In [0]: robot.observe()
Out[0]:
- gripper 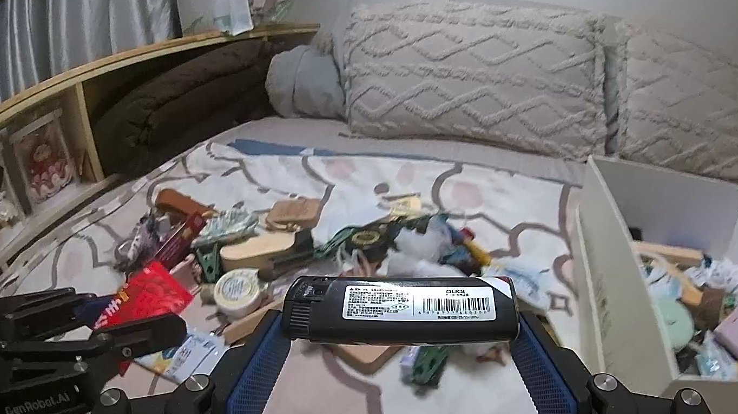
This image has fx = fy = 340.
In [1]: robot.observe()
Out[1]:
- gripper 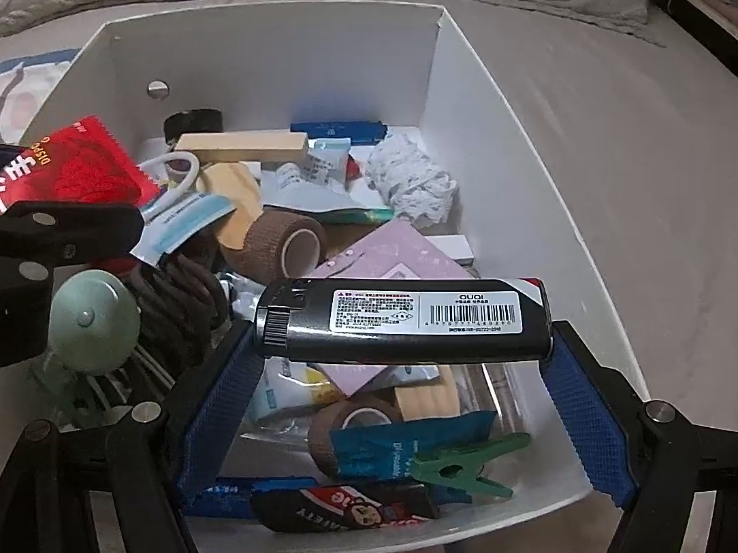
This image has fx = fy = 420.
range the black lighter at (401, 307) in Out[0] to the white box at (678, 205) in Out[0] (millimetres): 416
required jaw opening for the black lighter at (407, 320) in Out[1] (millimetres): 23
